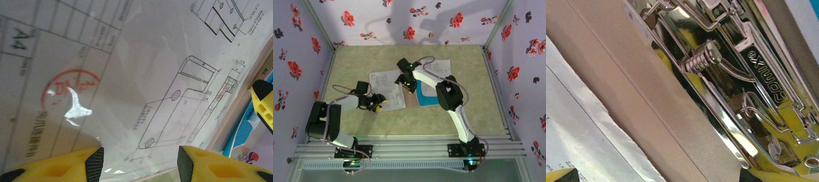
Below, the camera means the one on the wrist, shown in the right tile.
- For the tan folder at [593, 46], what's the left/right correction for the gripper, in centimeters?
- Looks like 2.9 cm left.
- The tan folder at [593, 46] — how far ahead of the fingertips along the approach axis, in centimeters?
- 2.0 cm forward.
